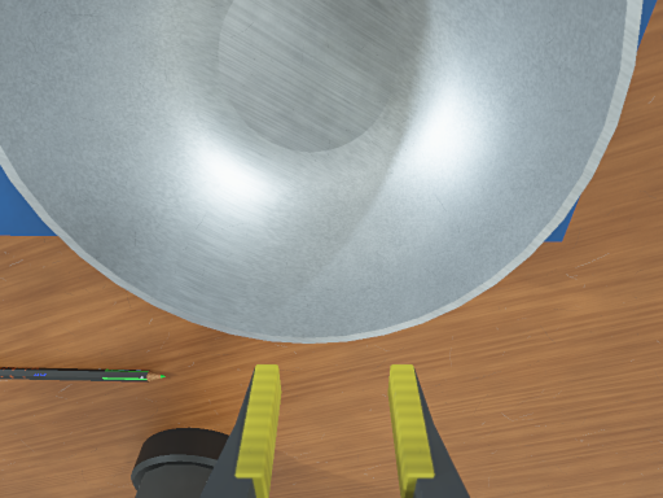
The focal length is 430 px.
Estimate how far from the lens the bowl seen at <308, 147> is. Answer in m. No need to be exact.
0.17 metres from the camera.
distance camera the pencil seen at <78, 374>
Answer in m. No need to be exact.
About 0.26 metres.
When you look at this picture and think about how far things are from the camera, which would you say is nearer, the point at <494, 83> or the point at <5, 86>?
The point at <5, 86> is nearer the lens.
